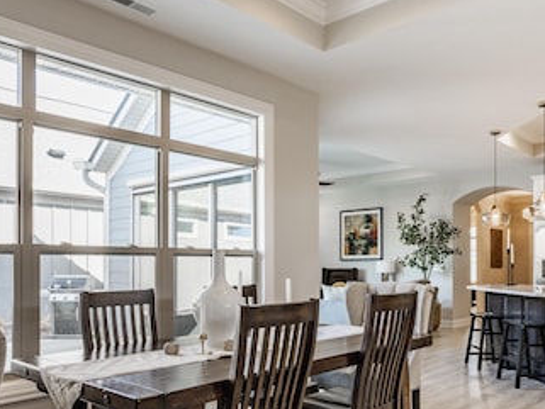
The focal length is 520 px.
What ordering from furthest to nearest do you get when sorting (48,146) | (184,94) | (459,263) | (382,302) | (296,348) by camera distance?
1. (459,263)
2. (184,94)
3. (48,146)
4. (382,302)
5. (296,348)

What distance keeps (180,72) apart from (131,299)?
181 cm

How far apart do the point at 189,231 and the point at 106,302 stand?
126cm

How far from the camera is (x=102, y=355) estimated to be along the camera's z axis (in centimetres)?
253

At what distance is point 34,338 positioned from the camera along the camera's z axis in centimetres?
312

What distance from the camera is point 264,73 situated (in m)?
4.62

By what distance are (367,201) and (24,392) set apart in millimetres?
8579

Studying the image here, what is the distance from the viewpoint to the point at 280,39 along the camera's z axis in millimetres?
3932

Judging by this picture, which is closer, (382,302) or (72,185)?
(382,302)

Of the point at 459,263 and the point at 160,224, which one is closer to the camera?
the point at 160,224

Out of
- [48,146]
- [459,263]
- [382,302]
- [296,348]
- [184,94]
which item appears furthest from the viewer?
[459,263]

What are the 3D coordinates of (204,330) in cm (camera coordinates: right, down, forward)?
(-33, 62, 250)

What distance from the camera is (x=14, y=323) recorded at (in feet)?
10.1

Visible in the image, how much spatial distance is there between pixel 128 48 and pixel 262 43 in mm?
951

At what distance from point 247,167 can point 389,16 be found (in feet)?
5.41

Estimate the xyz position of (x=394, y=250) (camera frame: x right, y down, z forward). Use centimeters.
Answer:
(242, 93, 1009)

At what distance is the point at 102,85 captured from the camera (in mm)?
3685

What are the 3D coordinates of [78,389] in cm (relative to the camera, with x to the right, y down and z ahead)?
(-71, 69, 191)

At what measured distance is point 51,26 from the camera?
11.0 ft

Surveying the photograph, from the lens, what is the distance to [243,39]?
13.0 feet

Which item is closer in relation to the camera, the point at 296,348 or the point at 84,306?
the point at 296,348

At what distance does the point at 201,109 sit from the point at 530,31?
97.5 inches

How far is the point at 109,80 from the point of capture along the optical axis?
371cm
